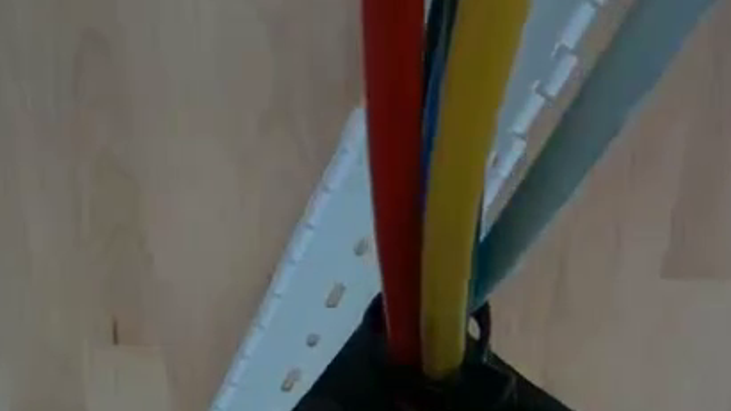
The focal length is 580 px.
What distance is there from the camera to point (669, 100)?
21.9 cm

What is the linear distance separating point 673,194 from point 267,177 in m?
0.164

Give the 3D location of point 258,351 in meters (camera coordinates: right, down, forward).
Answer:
(-0.049, 0.067, 0.264)

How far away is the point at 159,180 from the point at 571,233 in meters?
0.175

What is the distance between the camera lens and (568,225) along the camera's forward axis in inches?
9.27

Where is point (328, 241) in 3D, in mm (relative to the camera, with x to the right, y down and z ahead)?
(-16, 15, 244)

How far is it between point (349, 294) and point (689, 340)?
148 mm

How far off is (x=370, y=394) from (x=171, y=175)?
0.198 metres

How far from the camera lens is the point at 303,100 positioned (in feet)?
0.760

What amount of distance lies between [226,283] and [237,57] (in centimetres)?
9.8

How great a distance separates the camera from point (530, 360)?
0.254m

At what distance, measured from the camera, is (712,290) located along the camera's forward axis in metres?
0.237

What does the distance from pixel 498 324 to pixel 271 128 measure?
129 mm

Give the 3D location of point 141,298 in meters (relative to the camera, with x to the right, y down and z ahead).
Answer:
(-0.103, 0.043, 0.263)

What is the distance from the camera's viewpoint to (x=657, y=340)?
9.66 inches

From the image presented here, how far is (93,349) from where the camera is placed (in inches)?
10.76

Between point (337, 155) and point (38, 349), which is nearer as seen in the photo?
point (337, 155)

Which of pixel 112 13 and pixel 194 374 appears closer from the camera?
pixel 112 13

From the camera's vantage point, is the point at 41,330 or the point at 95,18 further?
the point at 41,330

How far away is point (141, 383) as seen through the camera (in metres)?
0.276

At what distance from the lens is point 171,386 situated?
0.903 ft
